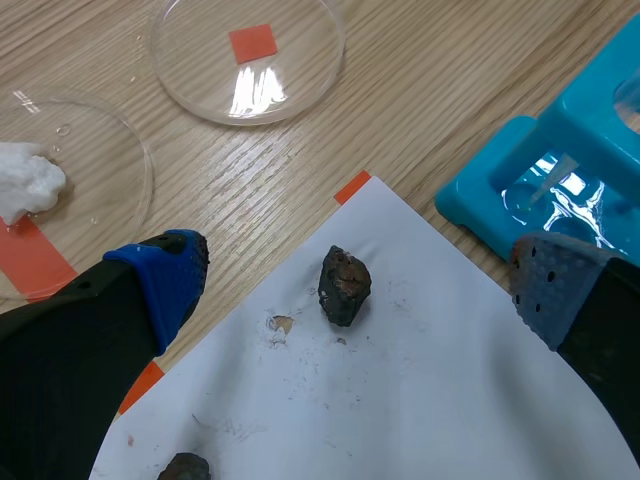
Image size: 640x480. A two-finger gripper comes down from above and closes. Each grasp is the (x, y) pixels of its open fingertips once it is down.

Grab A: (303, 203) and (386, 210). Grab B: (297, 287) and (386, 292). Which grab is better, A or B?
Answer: B

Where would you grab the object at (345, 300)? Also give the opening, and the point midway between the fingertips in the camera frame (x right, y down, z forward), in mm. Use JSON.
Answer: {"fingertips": [[291, 269], [393, 310]], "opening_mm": 42, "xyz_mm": [7, 16, 152]}

